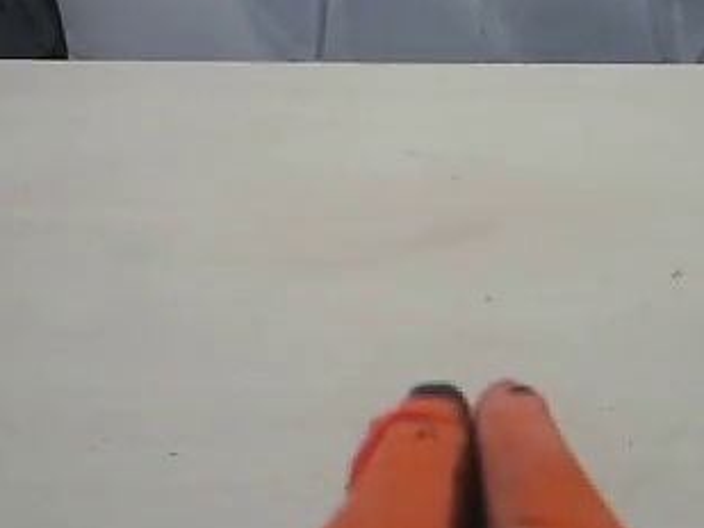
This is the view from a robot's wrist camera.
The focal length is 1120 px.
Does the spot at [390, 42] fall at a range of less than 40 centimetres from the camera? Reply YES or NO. NO
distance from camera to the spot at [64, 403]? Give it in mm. 438 millimetres
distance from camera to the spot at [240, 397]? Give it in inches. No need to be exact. 17 inches
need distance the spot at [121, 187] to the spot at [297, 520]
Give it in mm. 252 millimetres
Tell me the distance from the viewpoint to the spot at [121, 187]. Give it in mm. 577 millimetres
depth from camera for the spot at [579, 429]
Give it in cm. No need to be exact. 40 centimetres
